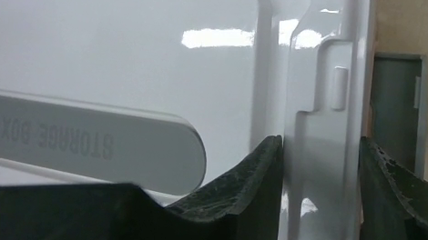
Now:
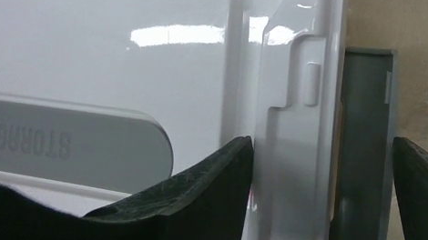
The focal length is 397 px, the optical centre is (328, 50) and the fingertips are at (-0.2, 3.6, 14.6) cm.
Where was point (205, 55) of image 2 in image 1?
[235, 59]
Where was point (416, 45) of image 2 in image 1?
out of view
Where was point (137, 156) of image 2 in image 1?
[172, 158]
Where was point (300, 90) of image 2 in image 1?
[327, 94]
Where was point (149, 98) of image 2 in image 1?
[184, 101]
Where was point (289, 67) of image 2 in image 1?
[316, 71]
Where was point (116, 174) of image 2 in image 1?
[153, 174]
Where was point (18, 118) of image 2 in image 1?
[69, 121]
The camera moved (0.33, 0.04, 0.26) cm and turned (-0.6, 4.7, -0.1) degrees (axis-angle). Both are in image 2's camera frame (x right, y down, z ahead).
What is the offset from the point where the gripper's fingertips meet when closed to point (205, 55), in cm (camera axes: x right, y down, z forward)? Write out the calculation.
Match in image 1: (235, 59)
Lens distortion: small
Without the rotation = (235, 59) rotated by (0.6, -4.7, 0.1) degrees = (200, 55)
Disparity in x = 200 - 205 = -5 px, too small to triangulate
Depth by eye ≈ 15.3 cm
Right of the camera = (x - centre x) × depth / focal length = (205 - 328) × 15.3 / 397 = -4.7 cm
Down from the camera = (y - centre y) × depth / focal length = (55 - 50) × 15.3 / 397 = 0.2 cm
Offset = (right, down, depth) - fingertips = (-4.7, 0.2, 15.3) - (-0.2, 3.6, 14.6) = (-4.5, -3.4, 0.7) cm
Between the fingers? no
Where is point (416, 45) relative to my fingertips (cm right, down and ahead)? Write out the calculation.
Match in image 1: out of view, so can't triangulate
Depth by eye ≈ 28.5 cm
Right of the camera = (x - centre x) × depth / focal length = (416 - 328) × 28.5 / 397 = 6.3 cm
Down from the camera = (y - centre y) × depth / focal length = (45 - 50) × 28.5 / 397 = -0.4 cm
Offset = (right, down, depth) - fingertips = (6.3, -0.4, 28.5) - (-0.2, 3.6, 14.6) = (6.5, -4.0, 13.9) cm
Between the fingers? no
